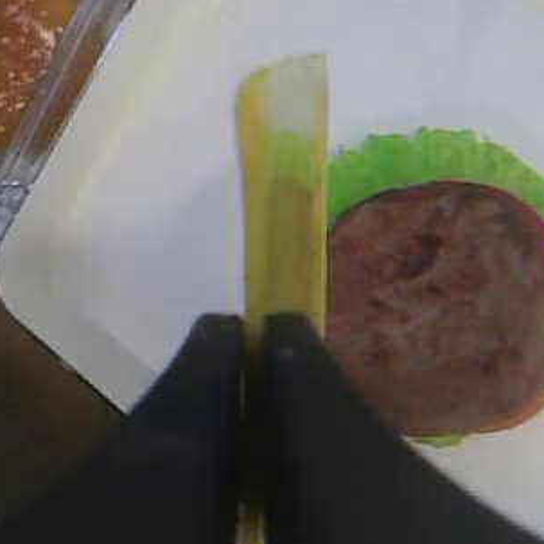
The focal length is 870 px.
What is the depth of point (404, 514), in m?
0.068
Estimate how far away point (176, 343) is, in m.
0.394
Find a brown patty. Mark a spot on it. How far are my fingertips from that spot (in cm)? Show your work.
Where the fingertips would meet: pixel (251, 378), depth ≈ 12.2 cm
Brown patty: pixel (451, 275), depth ≈ 30.4 cm
Ahead = object depth − fingertip depth = 30.4 − 12.2 = 18.2 cm
Right of the fingertips ≈ 6.9 cm
Down from the fingertips ≈ 0.1 cm
Straight-line distance = √(ahead² + right² + down²) = √(18.2² + 6.9² + 0.1²) = 19.5 cm
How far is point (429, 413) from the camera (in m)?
0.302
